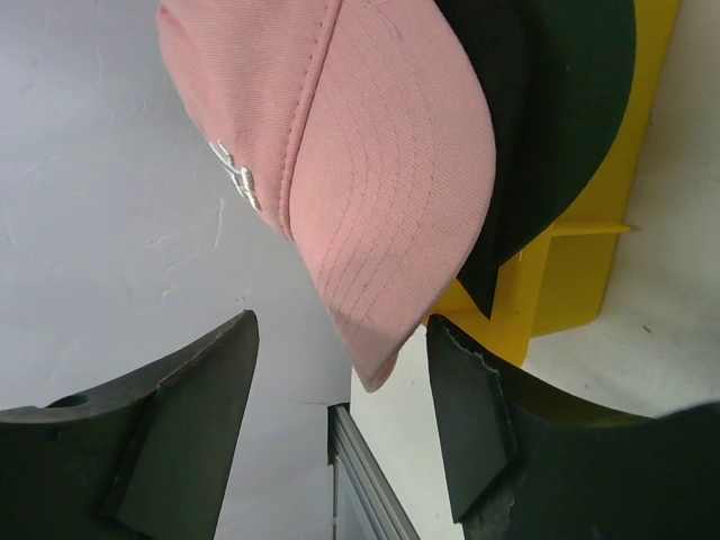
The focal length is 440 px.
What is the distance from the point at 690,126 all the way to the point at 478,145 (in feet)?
0.306

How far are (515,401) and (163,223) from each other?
1.522ft

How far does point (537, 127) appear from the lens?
117mm

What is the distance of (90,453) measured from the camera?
0.192 feet

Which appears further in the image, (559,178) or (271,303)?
(271,303)

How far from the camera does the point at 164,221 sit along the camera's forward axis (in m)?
0.468

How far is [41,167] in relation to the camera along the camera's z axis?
0.417m

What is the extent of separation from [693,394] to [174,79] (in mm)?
233

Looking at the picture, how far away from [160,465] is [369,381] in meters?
0.069

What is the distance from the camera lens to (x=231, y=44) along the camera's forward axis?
14.2 cm

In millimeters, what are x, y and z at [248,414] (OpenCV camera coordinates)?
(-146, 179, 572)

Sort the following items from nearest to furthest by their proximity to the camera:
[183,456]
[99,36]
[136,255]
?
1. [183,456]
2. [99,36]
3. [136,255]

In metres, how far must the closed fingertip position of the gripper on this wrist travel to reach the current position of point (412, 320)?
0.036

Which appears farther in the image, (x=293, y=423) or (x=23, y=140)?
(x=293, y=423)

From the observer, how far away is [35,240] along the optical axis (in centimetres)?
43.4

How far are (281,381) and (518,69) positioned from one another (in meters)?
0.518

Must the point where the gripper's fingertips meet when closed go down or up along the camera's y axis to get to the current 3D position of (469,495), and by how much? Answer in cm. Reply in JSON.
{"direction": "down", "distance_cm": 3.2}

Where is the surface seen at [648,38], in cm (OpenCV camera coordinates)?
(9.7, -8.0, 14.6)

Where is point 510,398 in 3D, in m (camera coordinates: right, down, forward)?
(0.027, 0.022, 0.080)

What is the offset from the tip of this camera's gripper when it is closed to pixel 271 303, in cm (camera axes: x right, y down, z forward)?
(-10.1, 1.6, 38.6)

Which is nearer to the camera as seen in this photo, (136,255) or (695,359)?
(695,359)

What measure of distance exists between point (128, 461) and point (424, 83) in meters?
0.112

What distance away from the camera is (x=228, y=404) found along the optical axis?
0.390ft

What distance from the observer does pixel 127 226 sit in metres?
0.458

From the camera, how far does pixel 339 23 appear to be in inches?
5.25

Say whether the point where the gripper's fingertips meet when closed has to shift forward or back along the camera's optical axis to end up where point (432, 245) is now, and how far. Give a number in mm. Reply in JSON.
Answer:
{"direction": "back", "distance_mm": 33}

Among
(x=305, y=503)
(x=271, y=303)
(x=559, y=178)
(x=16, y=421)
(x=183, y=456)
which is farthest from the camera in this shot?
(x=305, y=503)
